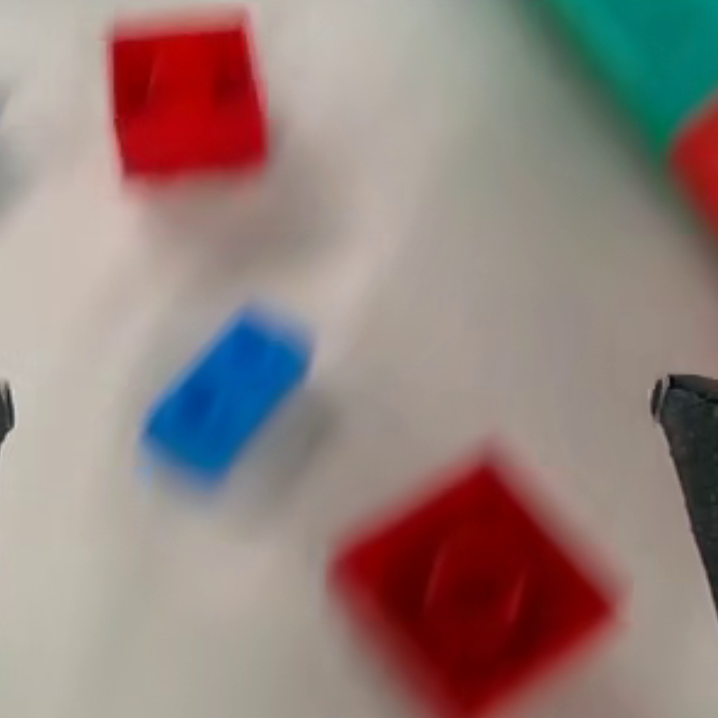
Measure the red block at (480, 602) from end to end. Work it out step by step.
True size ≈ 3.0 cm
Edge pixels: (407, 508), (537, 676)
Apparent size = √((537 - 407)² + (676 - 508)²) = 212 px
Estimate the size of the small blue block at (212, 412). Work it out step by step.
True size ≈ 3.4 cm
Edge pixels: (171, 463), (286, 323)
Apparent size = √((286 - 171)² + (463 - 323)²) = 181 px
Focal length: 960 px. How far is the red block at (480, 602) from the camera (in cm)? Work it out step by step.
Depth = focal length · true size / apparent size = 960 · 3.0 / 212 = 13.6 cm
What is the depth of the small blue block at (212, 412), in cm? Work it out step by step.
Depth = focal length · true size / apparent size = 960 · 3.4 / 181 = 18.0 cm
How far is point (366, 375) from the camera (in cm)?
18.5
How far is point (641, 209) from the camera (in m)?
0.208
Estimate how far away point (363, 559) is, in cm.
14.3
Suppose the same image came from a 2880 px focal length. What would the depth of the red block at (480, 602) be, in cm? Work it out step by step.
Depth = focal length · true size / apparent size = 2880 · 3.0 / 212 = 40.8 cm
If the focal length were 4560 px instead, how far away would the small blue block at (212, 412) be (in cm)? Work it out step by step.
Depth = focal length · true size / apparent size = 4560 · 3.4 / 181 = 85.7 cm
